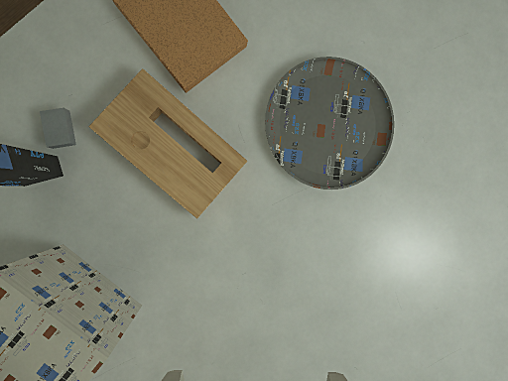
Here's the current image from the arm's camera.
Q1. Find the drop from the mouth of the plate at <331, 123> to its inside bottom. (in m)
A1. 0.011 metres

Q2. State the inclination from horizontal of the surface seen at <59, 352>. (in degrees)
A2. 0°

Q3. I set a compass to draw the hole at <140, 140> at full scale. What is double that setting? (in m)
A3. 0.021 metres

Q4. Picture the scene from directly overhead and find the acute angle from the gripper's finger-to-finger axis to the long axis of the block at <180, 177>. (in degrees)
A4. 40°

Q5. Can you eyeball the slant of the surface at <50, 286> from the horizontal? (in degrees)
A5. 90°

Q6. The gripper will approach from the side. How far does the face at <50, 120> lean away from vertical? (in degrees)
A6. 90°

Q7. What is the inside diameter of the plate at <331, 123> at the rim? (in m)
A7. 0.166 metres

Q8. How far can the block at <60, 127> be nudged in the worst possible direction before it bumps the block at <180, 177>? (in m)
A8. 0.028 metres

